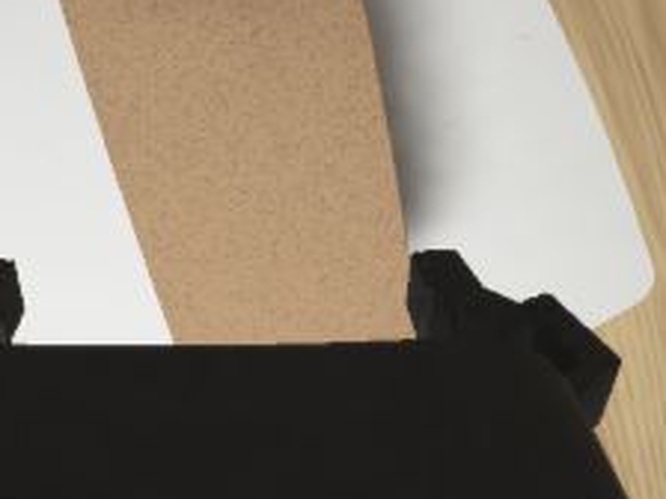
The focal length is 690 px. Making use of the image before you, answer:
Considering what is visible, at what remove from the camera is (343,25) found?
9.86 inches

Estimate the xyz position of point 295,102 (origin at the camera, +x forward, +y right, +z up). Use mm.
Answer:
(264, -14, 57)

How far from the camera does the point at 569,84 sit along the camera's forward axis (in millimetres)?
355

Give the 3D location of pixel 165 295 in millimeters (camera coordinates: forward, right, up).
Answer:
(301, -75, -21)

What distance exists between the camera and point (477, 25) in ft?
1.104

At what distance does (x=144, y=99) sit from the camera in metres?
0.258

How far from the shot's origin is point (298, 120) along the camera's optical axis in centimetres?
26.7

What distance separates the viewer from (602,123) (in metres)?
0.366

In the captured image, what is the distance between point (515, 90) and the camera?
35.4cm

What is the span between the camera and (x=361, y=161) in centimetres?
27.7

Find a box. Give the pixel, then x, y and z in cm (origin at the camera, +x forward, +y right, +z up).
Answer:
(239, 90), at (26.0, -3.6, 6.2)
